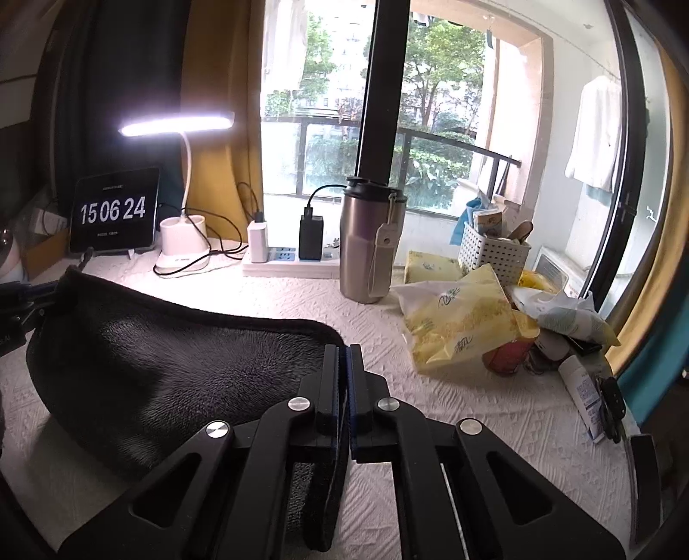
Query: Compute the depth of the white basket seen at <491, 250> in camera coordinates.
Result: 35.7 cm from the camera.
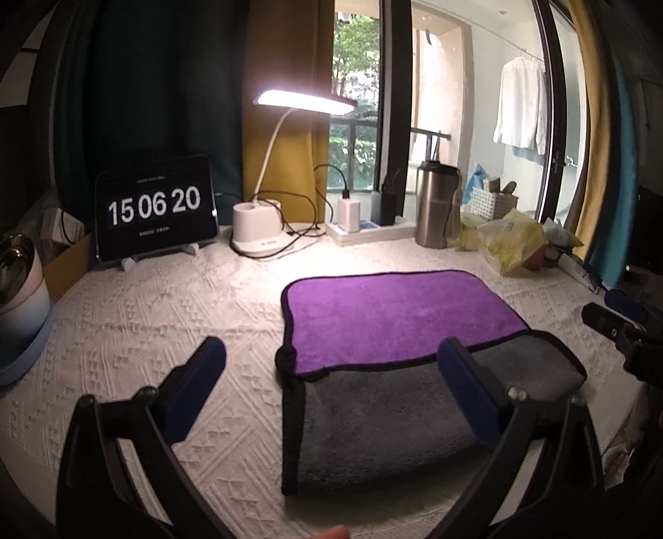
Query: Compute the depth of the towel seen at <398, 332> in camera coordinates.
Result: 25.7 cm from the camera.
